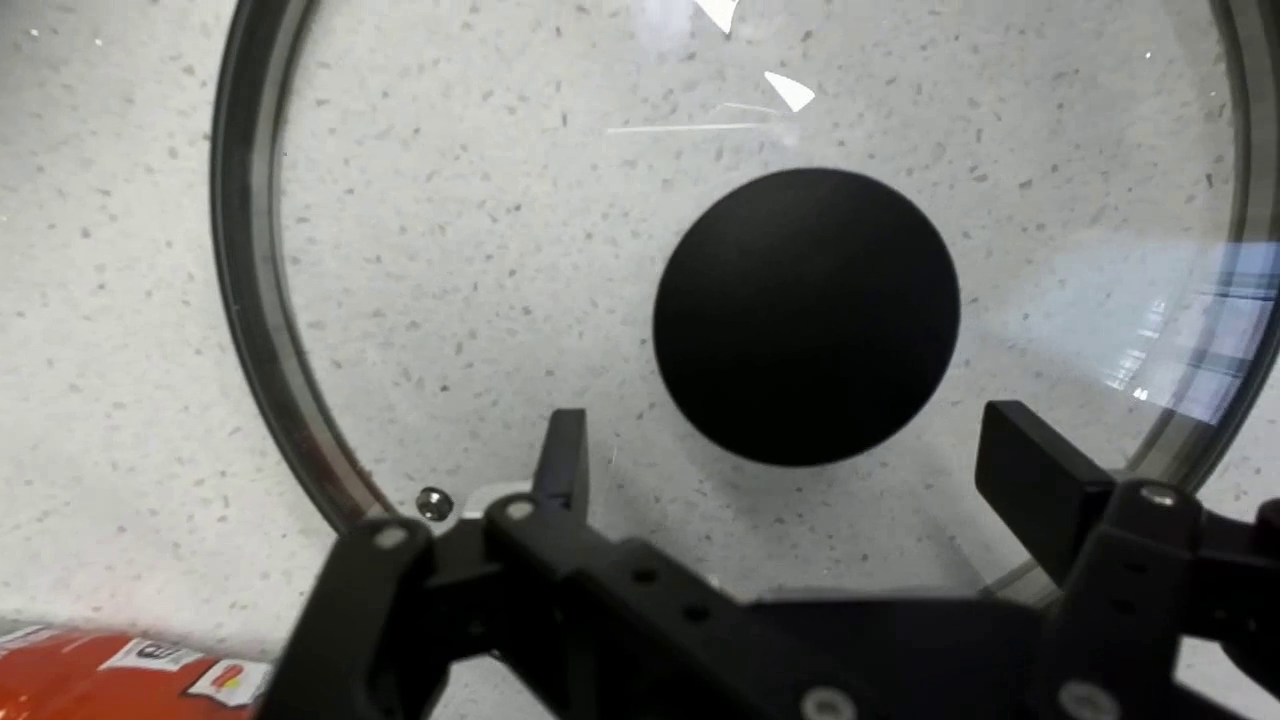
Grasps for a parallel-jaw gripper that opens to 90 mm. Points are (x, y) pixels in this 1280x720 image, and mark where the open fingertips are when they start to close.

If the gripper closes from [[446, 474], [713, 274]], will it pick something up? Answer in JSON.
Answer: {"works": false, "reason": "finger_hits_object"}

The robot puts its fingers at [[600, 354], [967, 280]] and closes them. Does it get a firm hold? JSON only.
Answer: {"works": true}

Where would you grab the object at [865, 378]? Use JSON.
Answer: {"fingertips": [[640, 399], [926, 173]]}

